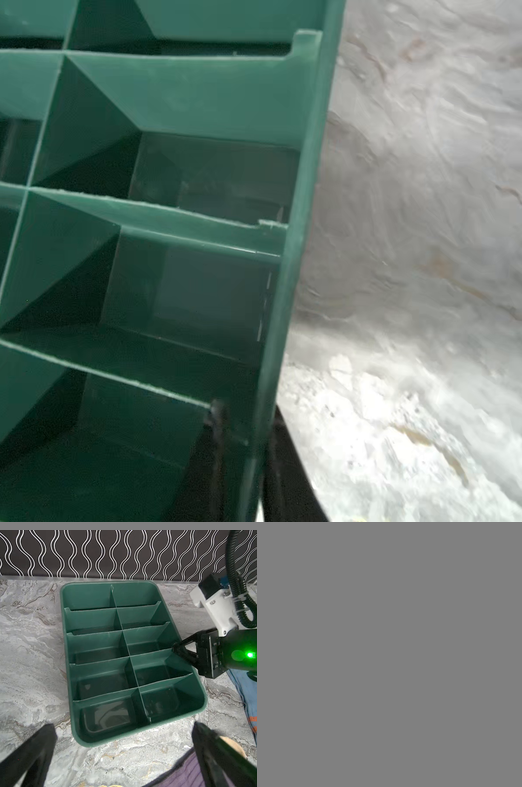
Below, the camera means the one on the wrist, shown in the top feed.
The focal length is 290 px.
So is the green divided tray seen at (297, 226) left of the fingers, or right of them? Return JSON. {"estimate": "right"}
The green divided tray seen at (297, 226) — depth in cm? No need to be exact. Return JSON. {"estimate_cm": 8}
